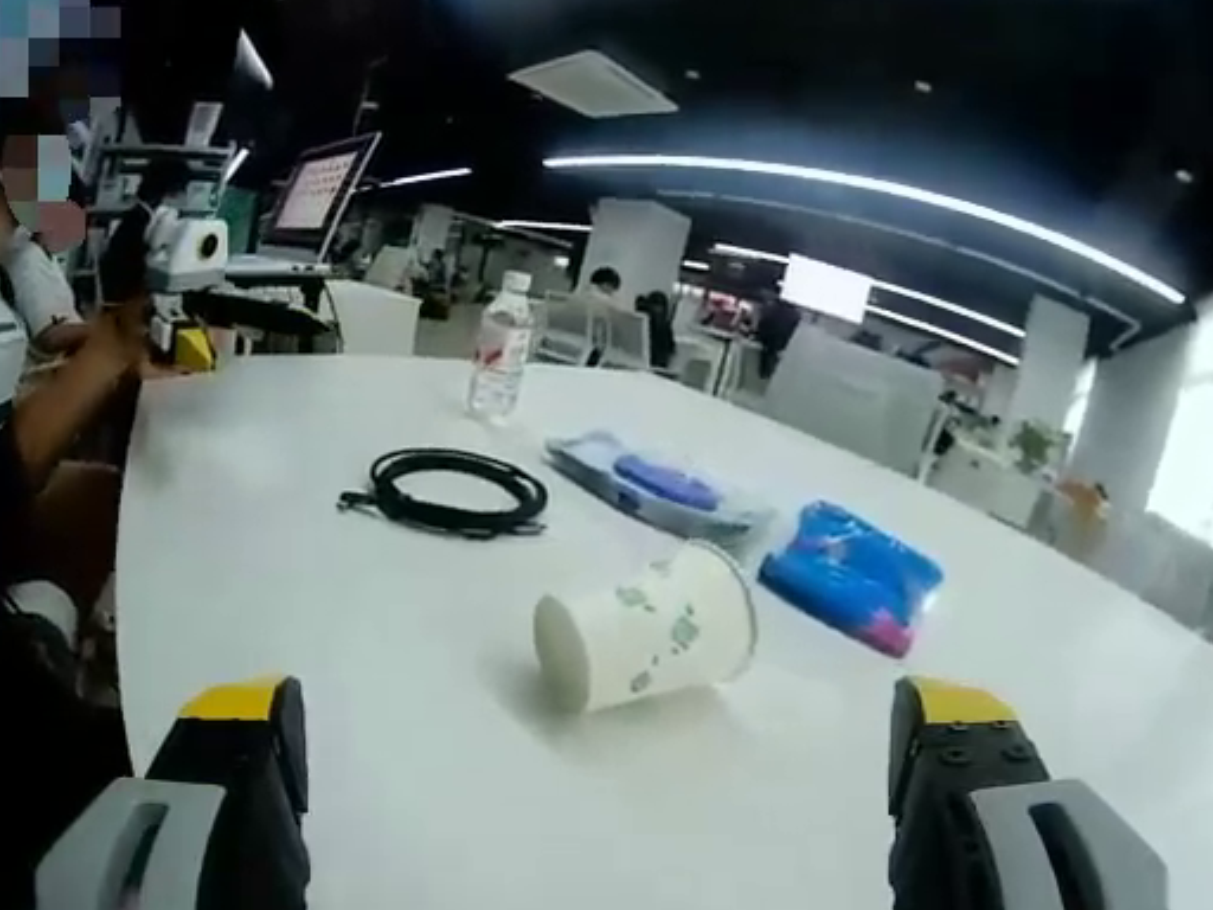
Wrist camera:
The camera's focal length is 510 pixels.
- Which wording, farther from or closer to, turns 'the white paper cup is ___ the lens than the bottle located at (503, 347)' into a correct statement?
- closer to
- Lowering the maximum range of a depth filter until one of the white paper cup or the bottle located at (503, 347) is dropped, which goes first?
- the bottle
